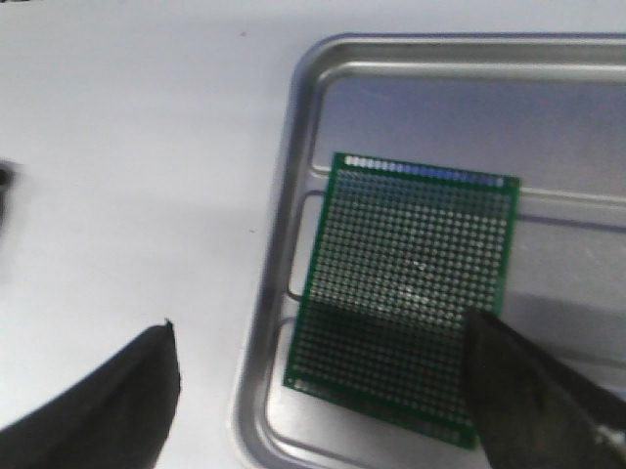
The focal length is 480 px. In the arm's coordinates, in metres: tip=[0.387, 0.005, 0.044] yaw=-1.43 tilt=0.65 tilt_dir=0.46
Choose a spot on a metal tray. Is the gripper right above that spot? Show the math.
Metal tray: pixel (529, 107)
Going straight down, the gripper lands at: (350, 353)
Gap right in the image ≈ 0.061 m
Gap up in the image ≈ 0.075 m
Image right, in the arm's axes = (cos(yaw), sin(yaw)) = (cos(-1.43), sin(-1.43)) = (0.140, -0.990)
Image up, in the arm's axes = (-sin(yaw), cos(yaw)) = (0.990, 0.140)
Move = gap right · image right + gap up · image up = 0.061 · (0.140, -0.990) + 0.075 · (0.990, 0.140) = (0.083, -0.050) m
Goal = tip + move = (0.387, 0.005) + (0.083, -0.050) = (0.470, -0.045) m
Distance to move = √(0.083² + (-0.050)²) = 0.097 m
Lined up (within 0.02 m)? 0.097 ≥ 0.02, so no
